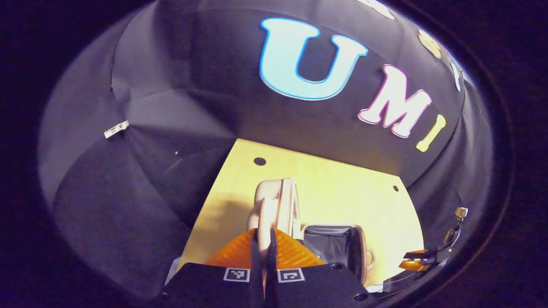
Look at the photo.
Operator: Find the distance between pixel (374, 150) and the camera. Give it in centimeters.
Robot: 63.2 cm.
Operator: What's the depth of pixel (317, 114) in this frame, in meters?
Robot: 0.526 m.
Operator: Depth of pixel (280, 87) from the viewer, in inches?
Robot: 17.7 in.
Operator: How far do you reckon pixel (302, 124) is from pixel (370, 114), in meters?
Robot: 0.278 m.
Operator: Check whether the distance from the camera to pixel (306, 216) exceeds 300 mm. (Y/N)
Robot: Y.
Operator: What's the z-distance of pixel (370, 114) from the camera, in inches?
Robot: 18.8 in.
